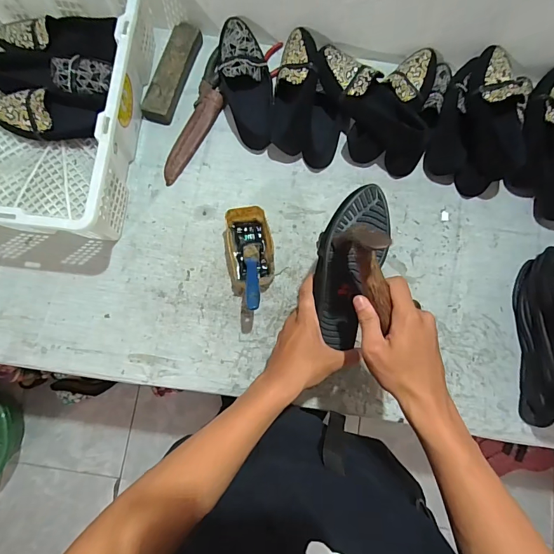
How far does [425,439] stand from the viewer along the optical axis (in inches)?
14.03

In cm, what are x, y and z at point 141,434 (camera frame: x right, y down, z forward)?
(-47.6, 55.4, 129.6)

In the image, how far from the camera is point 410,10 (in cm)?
60.0

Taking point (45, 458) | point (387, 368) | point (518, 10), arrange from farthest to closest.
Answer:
point (45, 458)
point (518, 10)
point (387, 368)

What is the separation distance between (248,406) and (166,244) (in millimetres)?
367

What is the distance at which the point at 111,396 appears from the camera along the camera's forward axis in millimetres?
1296

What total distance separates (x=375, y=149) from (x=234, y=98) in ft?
0.896

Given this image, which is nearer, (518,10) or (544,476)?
(518,10)

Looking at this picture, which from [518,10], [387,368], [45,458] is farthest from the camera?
[45,458]

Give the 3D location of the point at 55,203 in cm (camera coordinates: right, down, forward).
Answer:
(-39.9, -13.2, 66.6)

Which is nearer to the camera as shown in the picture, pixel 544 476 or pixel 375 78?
pixel 375 78

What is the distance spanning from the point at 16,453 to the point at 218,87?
135.1cm

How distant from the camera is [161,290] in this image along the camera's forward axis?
646 millimetres

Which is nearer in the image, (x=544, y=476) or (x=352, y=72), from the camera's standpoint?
(x=352, y=72)

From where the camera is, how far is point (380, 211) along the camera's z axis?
0.478 meters

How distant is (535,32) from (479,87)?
113 millimetres

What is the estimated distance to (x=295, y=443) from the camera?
1.409 feet

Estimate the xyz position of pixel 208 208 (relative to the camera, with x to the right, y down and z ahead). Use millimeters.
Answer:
(-126, -124, 673)

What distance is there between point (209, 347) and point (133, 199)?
30.3 centimetres

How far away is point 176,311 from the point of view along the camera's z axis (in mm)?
641

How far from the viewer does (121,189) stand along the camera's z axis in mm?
632

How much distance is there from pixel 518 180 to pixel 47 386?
1.484 metres

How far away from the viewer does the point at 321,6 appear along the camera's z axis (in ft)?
2.105
